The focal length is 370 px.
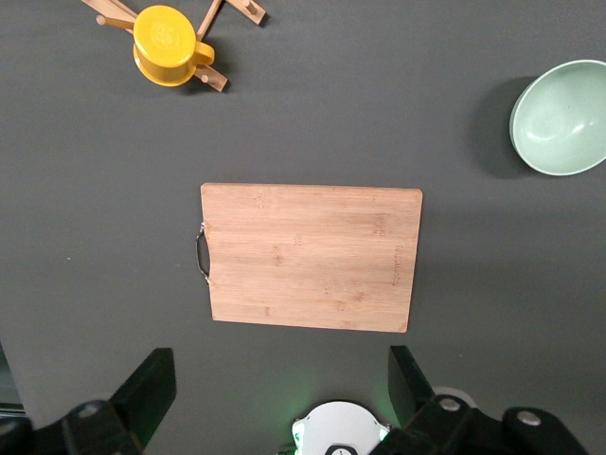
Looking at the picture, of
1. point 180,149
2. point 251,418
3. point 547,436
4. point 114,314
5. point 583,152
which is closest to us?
point 547,436

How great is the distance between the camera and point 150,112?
1.782 ft

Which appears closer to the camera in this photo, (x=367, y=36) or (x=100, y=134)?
(x=367, y=36)

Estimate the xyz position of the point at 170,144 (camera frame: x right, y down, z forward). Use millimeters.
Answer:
(-205, -132, 555)

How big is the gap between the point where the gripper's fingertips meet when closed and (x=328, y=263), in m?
0.415

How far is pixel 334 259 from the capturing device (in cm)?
57.4

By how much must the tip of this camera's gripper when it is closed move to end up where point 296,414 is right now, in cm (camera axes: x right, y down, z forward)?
(-0.7, 28.6, 53.1)

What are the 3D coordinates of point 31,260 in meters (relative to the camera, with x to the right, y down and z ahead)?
(-0.486, 0.051, 0.644)

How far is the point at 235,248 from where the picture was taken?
1.925 feet

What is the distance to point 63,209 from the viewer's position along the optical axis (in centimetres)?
60.7

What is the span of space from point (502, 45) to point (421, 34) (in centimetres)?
10.4

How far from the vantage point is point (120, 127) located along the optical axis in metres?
0.554

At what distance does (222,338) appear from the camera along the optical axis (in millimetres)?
657

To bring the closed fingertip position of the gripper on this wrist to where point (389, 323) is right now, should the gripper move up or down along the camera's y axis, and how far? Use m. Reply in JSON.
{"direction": "down", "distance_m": 0.089}

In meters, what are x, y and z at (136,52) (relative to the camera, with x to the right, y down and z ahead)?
(-0.202, -0.214, 0.435)

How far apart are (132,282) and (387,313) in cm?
44.1

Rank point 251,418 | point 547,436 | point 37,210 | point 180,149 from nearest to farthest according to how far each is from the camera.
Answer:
point 547,436 → point 180,149 → point 37,210 → point 251,418

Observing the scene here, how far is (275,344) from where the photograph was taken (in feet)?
2.129

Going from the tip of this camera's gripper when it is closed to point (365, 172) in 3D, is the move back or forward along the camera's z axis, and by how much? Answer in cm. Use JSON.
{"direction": "forward", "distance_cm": 37.5}

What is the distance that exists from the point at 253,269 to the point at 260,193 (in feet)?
0.417

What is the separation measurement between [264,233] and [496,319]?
401 millimetres

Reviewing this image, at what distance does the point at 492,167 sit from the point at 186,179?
456 mm

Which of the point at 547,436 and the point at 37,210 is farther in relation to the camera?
the point at 37,210

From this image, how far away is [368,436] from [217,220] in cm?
45.9

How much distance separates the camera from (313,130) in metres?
0.528

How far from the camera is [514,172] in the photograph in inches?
20.43
